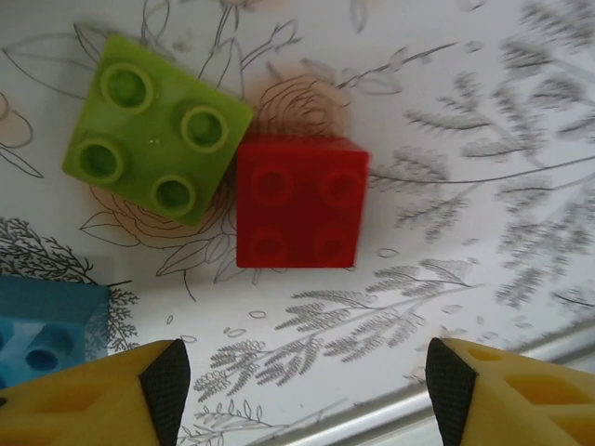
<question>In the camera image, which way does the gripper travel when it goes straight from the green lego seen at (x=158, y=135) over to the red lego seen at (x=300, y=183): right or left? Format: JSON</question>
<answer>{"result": "right"}</answer>
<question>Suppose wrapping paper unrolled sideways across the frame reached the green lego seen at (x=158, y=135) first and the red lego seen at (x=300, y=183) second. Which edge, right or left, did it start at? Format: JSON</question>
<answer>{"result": "left"}</answer>
